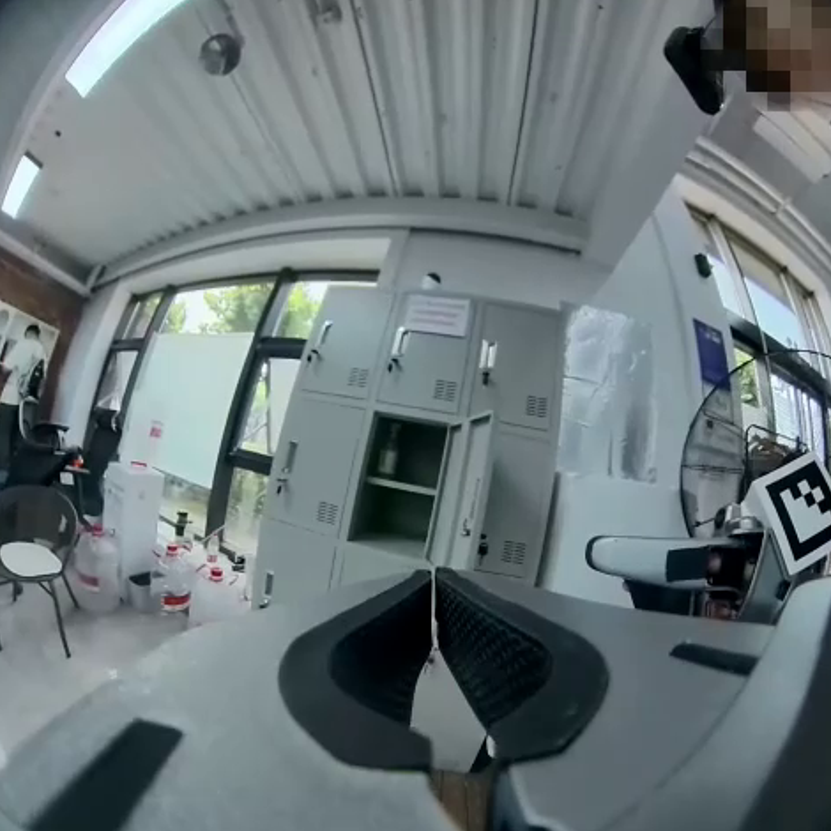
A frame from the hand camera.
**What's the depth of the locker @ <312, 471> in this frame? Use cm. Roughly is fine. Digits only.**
81

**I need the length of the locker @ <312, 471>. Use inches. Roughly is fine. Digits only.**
16

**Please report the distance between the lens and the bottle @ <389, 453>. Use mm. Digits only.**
908

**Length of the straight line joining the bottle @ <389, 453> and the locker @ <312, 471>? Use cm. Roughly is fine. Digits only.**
26

